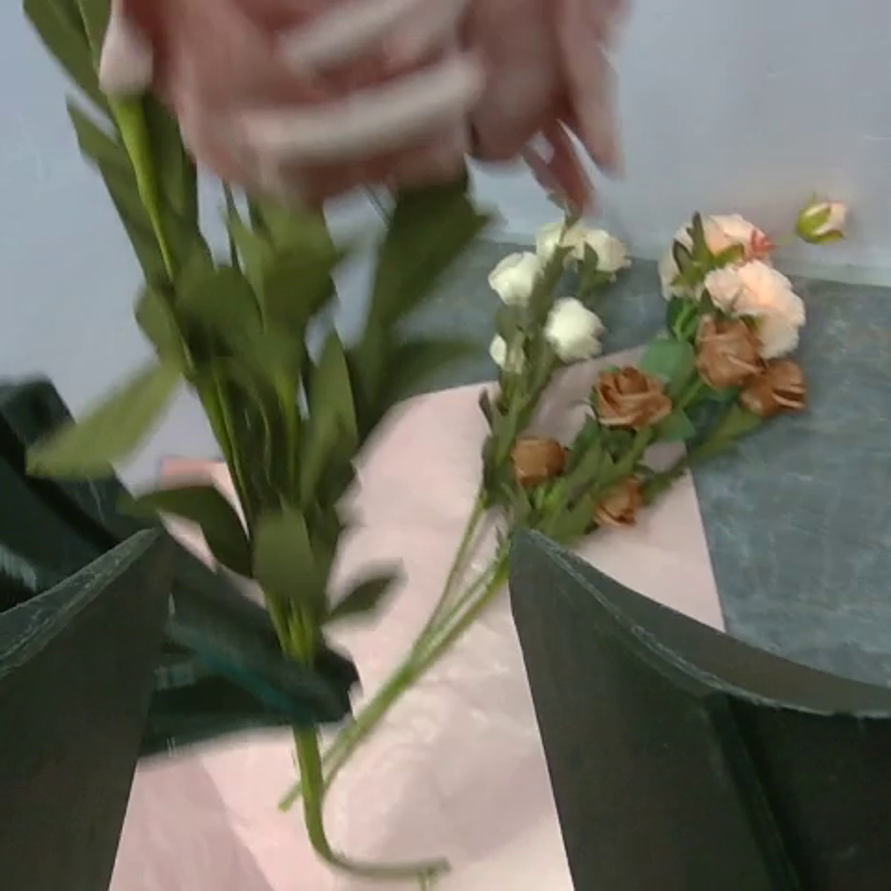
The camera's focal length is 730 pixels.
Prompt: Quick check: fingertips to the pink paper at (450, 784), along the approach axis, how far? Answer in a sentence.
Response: The forward offset of the pink paper at (450, 784) from the gripper's fingertips along the gripper's axis is 6 cm.

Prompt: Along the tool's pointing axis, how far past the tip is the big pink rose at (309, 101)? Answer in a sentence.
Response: The gripper's remaining advance to be level with the big pink rose at (309, 101) is 3 cm.

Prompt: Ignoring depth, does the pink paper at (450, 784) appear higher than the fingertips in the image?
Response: No.

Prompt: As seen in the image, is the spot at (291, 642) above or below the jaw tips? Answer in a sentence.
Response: The spot at (291, 642) appears below the jaw tips in the image.

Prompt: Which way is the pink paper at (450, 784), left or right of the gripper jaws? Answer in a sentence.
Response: Relative to the gripper, the pink paper at (450, 784) is on the right.

